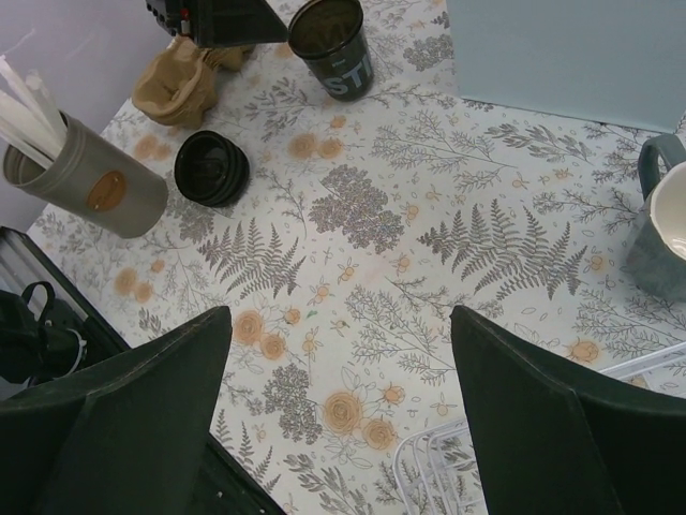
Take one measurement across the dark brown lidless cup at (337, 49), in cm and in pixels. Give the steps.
Actual size: about 7.7 cm
Edge pixels: (298, 56), (366, 44)
Apparent size = sqrt((366 - 298)^2 + (56 - 44)^2) = 69 px
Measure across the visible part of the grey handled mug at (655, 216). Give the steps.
Actual size: about 12.2 cm
Edge pixels: (655, 137), (655, 295)
Apparent size = 295 - 137 = 158 px
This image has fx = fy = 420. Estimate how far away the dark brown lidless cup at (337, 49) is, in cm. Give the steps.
Depth = focal length * actual size / apparent size = 420 * 7.7 / 69 = 46.9 cm
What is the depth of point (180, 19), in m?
0.321
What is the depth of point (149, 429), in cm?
8.9
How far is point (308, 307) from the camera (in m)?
0.465
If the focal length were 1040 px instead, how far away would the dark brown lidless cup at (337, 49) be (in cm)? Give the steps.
Depth = focal length * actual size / apparent size = 1040 * 7.7 / 69 = 116.1 cm
